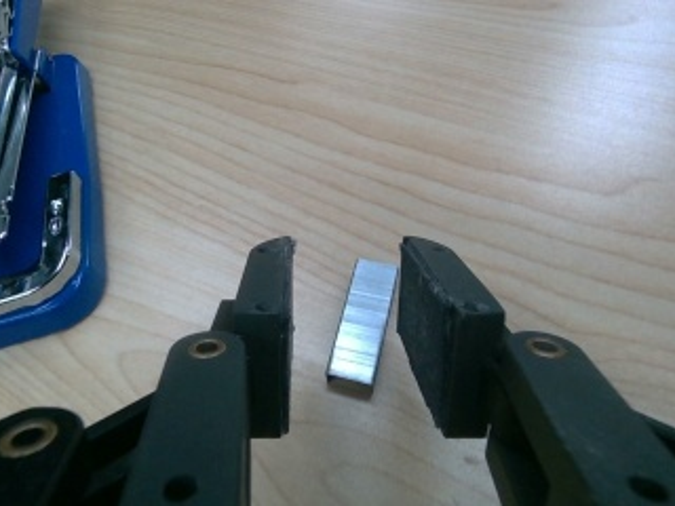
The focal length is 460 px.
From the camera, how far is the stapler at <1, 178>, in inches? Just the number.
5.3
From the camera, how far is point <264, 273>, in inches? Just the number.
3.2
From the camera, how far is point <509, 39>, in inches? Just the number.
8.1
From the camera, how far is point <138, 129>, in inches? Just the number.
7.2
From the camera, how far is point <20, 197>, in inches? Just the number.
6.0
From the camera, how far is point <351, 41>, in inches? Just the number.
8.3
